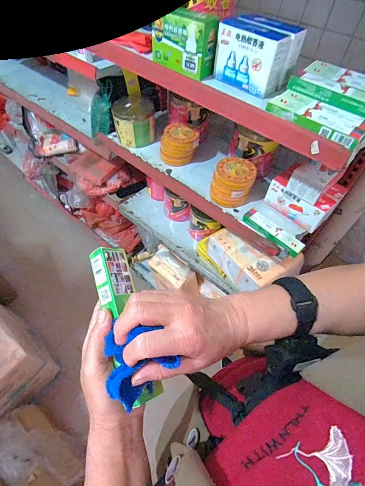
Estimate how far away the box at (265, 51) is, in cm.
56.1
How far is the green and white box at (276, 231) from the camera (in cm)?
71.3
